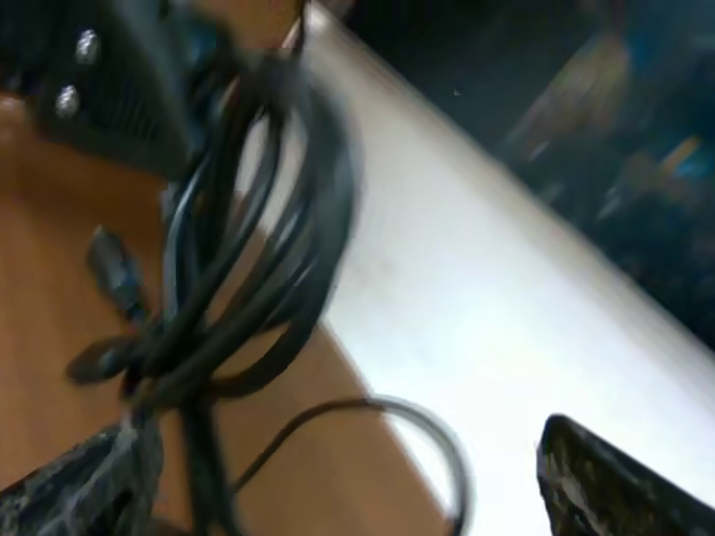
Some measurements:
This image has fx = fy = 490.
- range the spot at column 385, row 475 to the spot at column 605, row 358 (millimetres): 334
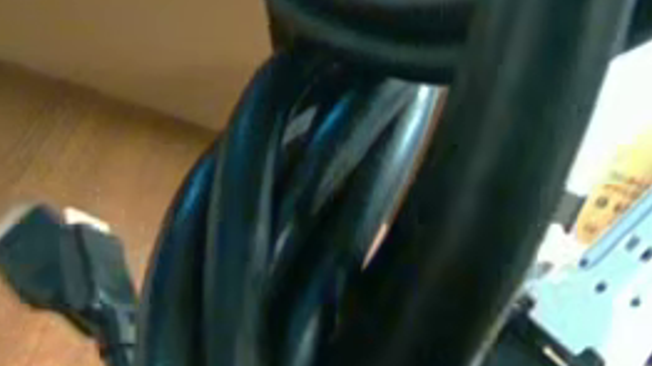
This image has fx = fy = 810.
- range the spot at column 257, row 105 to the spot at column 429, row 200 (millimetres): 27
